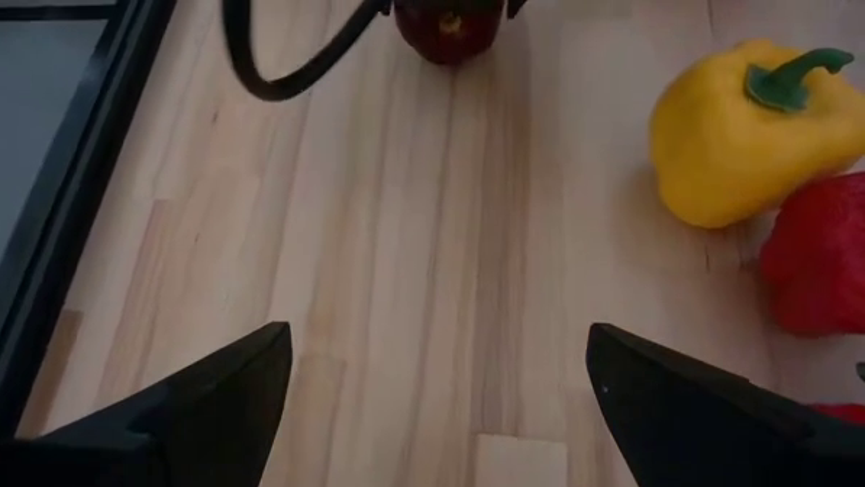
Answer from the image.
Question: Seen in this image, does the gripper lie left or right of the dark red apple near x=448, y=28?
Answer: left

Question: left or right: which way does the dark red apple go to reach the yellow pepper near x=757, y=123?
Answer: right

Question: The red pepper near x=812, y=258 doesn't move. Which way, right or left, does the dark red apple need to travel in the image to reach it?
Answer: right

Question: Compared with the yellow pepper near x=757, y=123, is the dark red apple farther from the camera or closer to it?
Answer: farther

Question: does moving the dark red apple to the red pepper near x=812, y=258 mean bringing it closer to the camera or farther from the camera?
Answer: closer

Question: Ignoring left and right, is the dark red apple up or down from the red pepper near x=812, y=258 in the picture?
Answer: up

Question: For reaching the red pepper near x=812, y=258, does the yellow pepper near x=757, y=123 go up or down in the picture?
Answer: down

